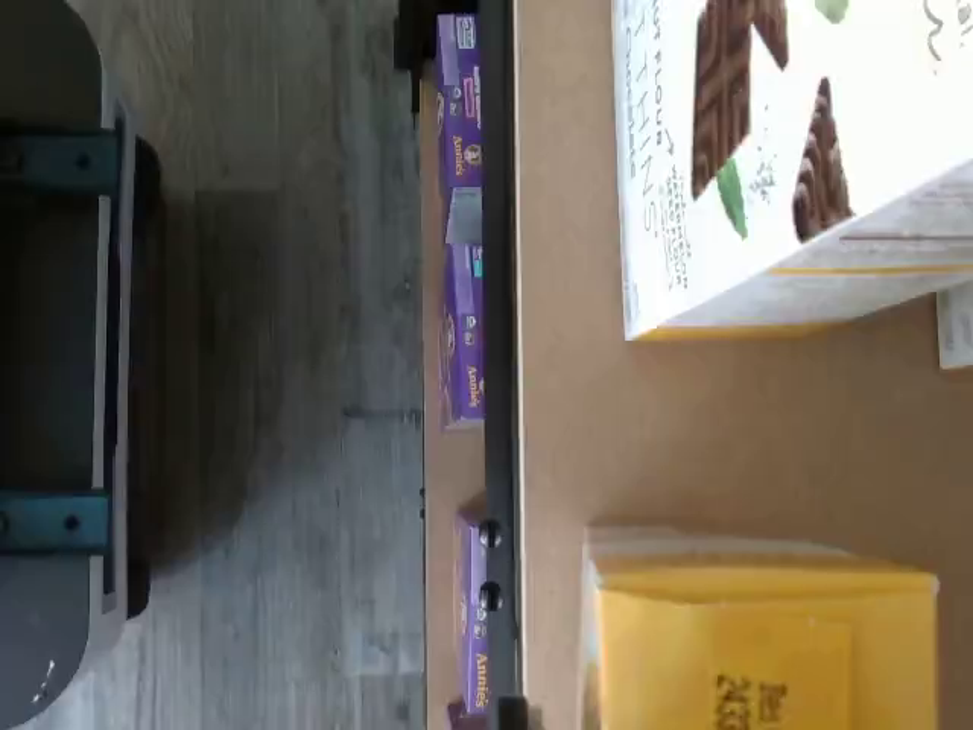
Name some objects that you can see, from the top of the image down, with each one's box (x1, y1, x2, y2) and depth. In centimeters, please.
purple box: [436, 15, 482, 245]; 74.4 cm
purple box: [439, 245, 485, 427]; 72.8 cm
purple box: [456, 513, 490, 716]; 70.7 cm

